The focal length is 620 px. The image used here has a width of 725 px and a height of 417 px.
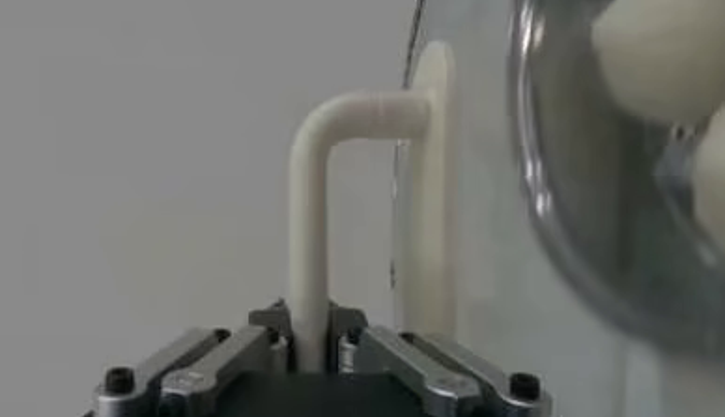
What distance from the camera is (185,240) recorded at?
0.50 meters

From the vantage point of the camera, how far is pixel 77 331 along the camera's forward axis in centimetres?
47.7

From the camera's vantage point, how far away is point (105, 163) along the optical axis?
1.589 feet

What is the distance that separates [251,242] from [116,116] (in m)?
0.15

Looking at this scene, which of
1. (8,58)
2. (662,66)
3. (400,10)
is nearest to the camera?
(662,66)

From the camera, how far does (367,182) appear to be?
544 millimetres

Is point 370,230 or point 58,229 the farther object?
point 370,230

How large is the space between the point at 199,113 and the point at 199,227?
9.6 centimetres

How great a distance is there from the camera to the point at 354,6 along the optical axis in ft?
1.78

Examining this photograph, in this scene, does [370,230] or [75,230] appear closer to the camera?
[75,230]

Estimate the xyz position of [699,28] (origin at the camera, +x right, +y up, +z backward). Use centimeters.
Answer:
(13.4, 7.2, -26.2)

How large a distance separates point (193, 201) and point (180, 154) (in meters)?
0.04

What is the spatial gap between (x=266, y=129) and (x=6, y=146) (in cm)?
21.3

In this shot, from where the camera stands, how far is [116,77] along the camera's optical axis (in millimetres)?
488

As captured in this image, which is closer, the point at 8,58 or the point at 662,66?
the point at 662,66

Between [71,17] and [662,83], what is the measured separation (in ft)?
1.42

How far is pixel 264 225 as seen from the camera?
522 mm

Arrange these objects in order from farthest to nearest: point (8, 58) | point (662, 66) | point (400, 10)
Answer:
point (400, 10) > point (8, 58) > point (662, 66)

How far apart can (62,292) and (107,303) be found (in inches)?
1.45

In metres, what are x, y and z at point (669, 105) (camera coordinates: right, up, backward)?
(0.131, 0.045, -0.282)

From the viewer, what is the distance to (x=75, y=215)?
18.77 inches

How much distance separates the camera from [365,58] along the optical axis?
1.792ft

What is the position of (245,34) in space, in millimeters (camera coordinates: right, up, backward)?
(-102, 151, -520)
